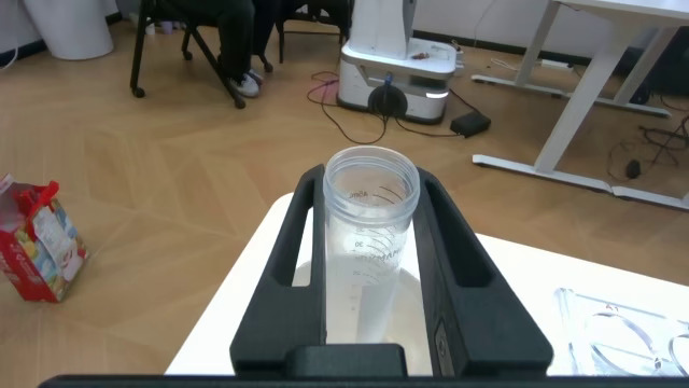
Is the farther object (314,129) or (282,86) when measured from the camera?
(282,86)

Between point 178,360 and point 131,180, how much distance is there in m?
1.361

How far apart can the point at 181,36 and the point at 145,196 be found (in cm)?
173.8

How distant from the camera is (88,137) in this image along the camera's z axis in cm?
154.5

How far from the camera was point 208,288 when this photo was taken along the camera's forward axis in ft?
3.349

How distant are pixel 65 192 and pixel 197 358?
56.03 inches

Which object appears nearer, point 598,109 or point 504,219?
point 504,219

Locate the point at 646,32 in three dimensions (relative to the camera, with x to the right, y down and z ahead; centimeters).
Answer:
(206.2, -107.2, 230.9)

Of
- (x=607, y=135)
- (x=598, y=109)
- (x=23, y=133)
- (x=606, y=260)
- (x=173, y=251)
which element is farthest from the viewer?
(x=598, y=109)

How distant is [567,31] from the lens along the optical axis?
2603mm

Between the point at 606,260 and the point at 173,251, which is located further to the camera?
the point at 606,260

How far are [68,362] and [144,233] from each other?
422mm

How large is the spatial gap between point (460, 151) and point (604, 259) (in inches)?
27.95

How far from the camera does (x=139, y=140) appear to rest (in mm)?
1547

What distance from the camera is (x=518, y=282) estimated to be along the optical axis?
0.851 feet

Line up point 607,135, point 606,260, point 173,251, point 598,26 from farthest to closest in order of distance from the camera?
1. point 598,26
2. point 607,135
3. point 606,260
4. point 173,251

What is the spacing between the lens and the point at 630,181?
5.172 feet

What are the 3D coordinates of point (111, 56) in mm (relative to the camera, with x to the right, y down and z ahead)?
(-1432, -859, 2170)

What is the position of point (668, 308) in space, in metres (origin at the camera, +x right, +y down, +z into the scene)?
(0.242, 0.085, 0.254)

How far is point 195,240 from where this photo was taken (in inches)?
45.31

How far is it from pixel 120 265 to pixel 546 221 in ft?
4.943

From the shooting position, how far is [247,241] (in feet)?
3.807

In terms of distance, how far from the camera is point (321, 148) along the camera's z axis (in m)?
1.593
